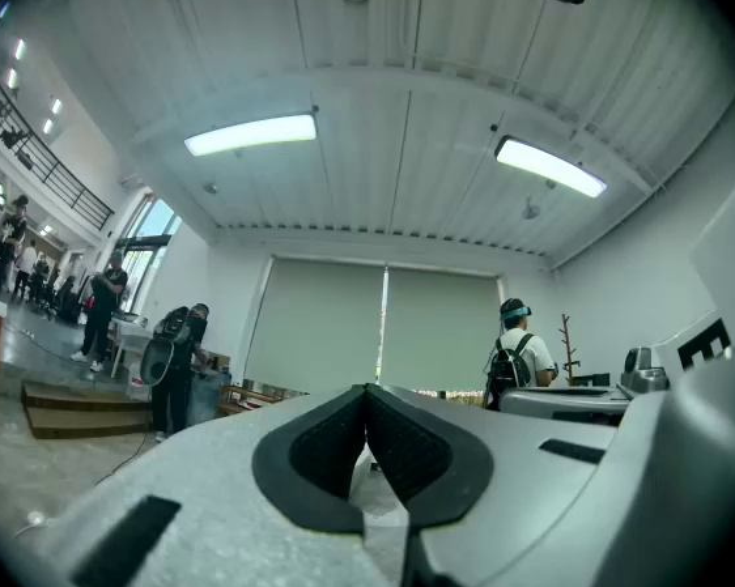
depth check: the spot at pixel (489,326) vs the spot at pixel (324,187), which is farther

The spot at pixel (489,326) is deeper.

whether the spot at pixel (298,207) is farther from the viewer than the spot at pixel (335,174)
Reply YES or NO.

YES.

how far away is the spot at pixel (402,167) from the camera in this shot
A rough figure will do.

About 1.6 m.

How do the spot at pixel (306,188) and the spot at pixel (336,136) compare, which is closer to the camera?

It looks like the spot at pixel (336,136) is nearer.

